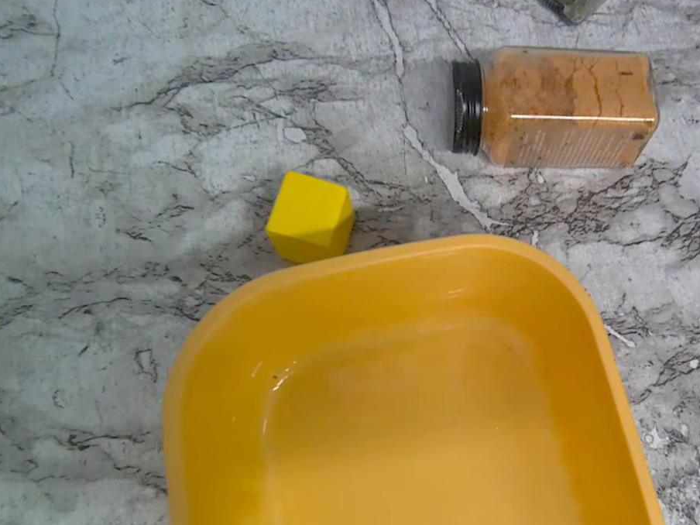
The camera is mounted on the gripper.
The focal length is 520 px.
How far from the camera would you say pixel (533, 84) is? Report lengths in m. Tell me briefly. -> 0.254 m or so.
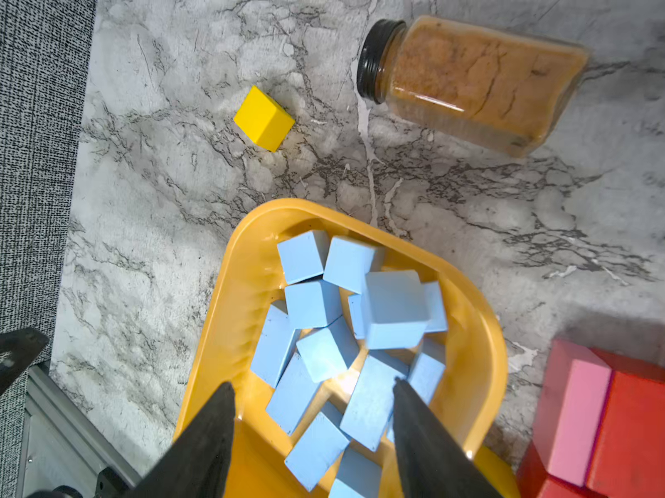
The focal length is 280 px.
How far from the camera would you say pixel (246, 118) is? Report lengths in m. Tell me briefly. -> 0.214 m or so.
